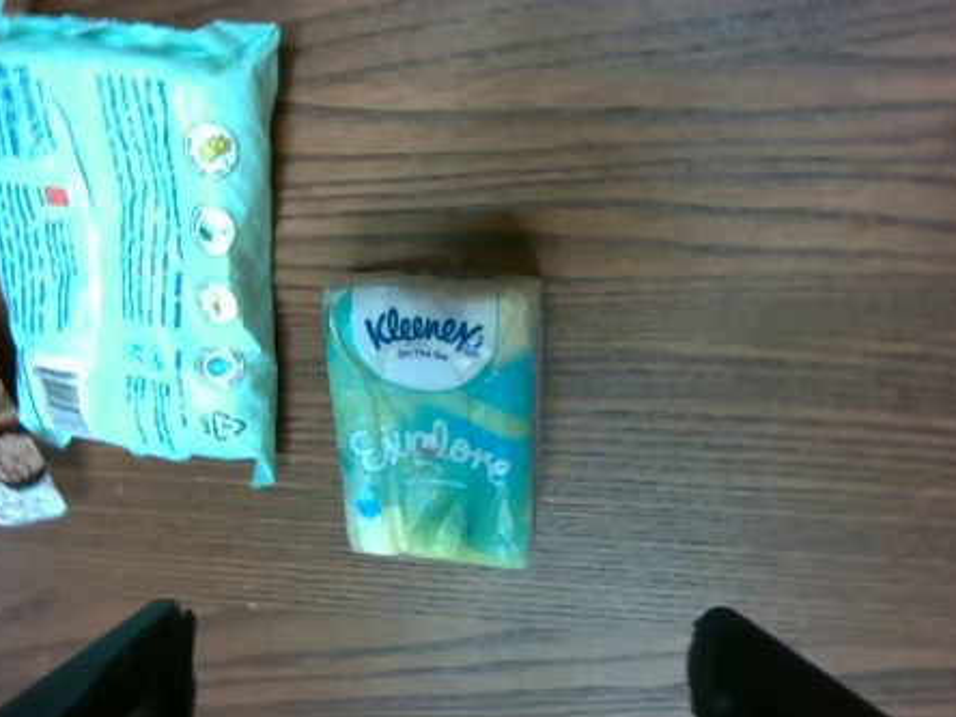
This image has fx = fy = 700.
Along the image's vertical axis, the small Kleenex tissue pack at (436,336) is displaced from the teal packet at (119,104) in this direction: down.
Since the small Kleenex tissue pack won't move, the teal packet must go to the right in the image to meet it.
